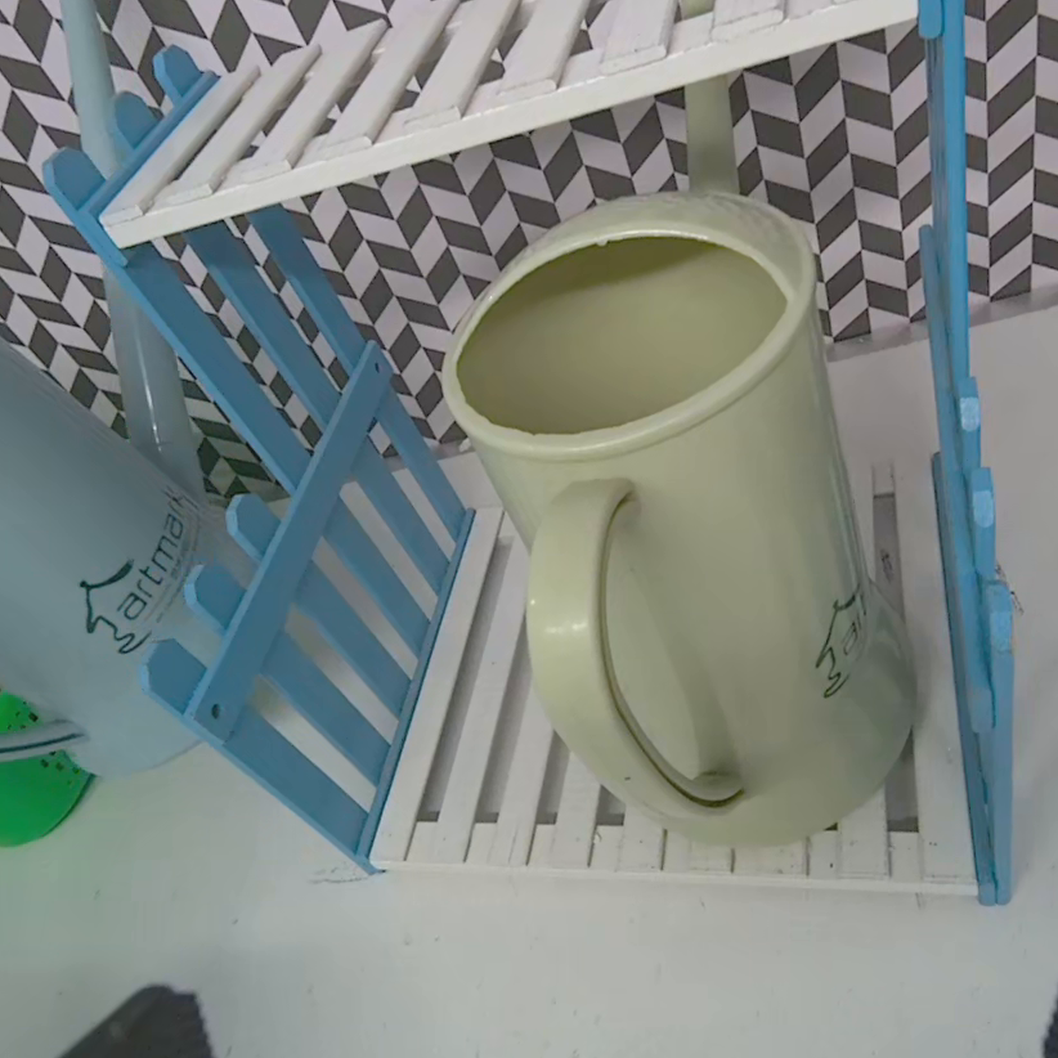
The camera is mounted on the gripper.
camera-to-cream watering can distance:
24 cm.
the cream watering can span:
23 cm.
